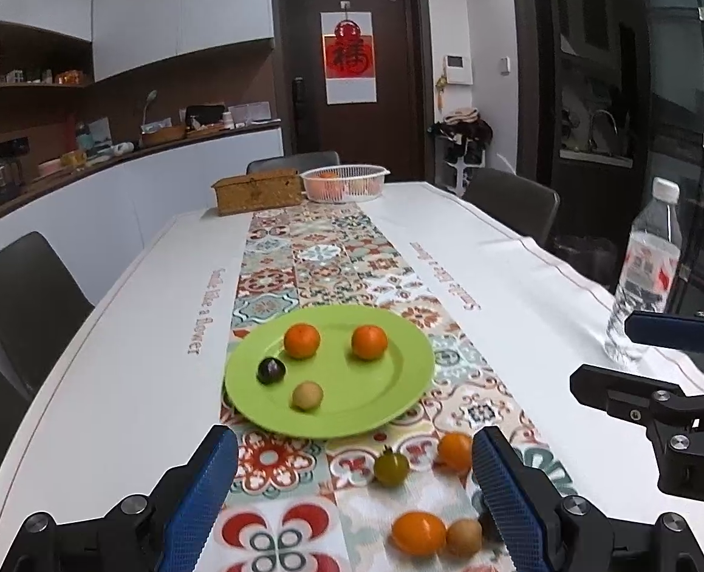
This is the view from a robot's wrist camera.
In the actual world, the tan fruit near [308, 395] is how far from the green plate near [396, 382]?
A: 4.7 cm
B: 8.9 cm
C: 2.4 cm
B
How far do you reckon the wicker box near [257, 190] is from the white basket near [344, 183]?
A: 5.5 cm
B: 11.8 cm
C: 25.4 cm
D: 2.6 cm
C
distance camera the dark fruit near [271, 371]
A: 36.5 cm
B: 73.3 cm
A
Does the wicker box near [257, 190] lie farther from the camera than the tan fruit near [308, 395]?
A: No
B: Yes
B
